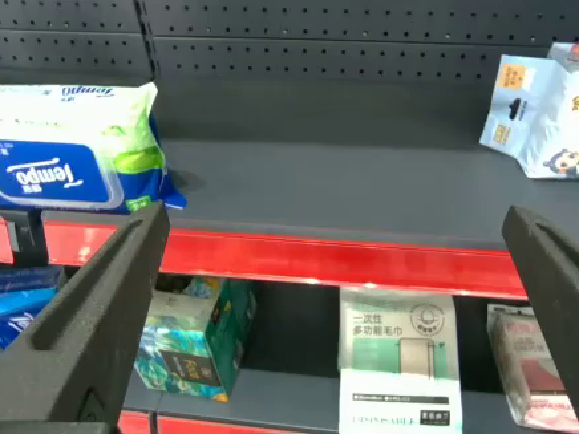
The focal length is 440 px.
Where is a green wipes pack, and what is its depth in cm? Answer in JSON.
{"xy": [48, 145], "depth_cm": 34.0}
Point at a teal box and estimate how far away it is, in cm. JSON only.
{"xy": [202, 311], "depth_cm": 56.6}
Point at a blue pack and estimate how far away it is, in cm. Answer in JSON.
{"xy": [4, 296], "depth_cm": 66.0}
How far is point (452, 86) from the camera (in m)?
0.558
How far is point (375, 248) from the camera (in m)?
0.356
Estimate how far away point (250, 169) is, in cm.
43.7
